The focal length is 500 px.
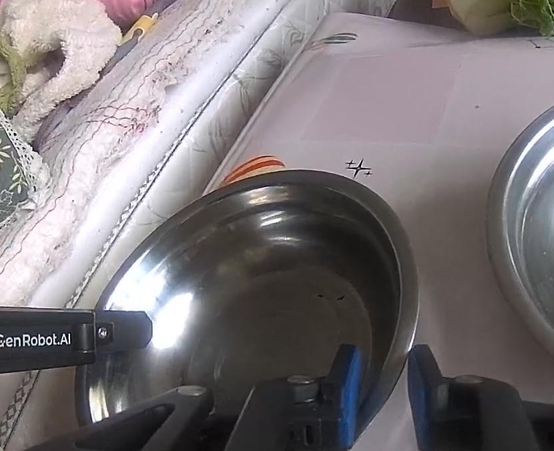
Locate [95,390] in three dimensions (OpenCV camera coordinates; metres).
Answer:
(-0.075, 0.064, 0.183)

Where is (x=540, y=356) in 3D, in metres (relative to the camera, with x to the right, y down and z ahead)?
(0.106, 0.054, 0.178)

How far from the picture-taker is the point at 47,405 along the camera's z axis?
1.099ft

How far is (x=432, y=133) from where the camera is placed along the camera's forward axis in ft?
0.97

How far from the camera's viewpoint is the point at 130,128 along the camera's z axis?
1.354 feet

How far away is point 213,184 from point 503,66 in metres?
0.23

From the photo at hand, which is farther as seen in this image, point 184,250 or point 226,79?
point 226,79

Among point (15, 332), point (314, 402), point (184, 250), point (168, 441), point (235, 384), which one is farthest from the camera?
point (184, 250)

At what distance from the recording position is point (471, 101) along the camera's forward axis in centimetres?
29.8

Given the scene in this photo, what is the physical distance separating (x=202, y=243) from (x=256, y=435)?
158 mm

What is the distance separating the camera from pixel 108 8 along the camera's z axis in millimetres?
589

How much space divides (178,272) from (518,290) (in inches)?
5.79

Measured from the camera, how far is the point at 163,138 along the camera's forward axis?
0.45m

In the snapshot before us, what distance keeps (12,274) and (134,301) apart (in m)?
0.16

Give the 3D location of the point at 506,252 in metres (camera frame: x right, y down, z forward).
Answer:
(0.082, 0.010, 0.167)

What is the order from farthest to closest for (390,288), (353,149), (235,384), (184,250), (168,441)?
(353,149), (184,250), (235,384), (390,288), (168,441)

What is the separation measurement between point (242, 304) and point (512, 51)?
0.26m

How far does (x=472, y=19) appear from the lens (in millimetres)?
406

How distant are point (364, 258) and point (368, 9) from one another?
73.5 cm

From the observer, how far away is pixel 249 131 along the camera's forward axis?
0.41m

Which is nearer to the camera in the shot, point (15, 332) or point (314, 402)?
point (314, 402)

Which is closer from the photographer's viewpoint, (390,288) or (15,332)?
(15,332)

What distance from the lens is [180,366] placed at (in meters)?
0.21
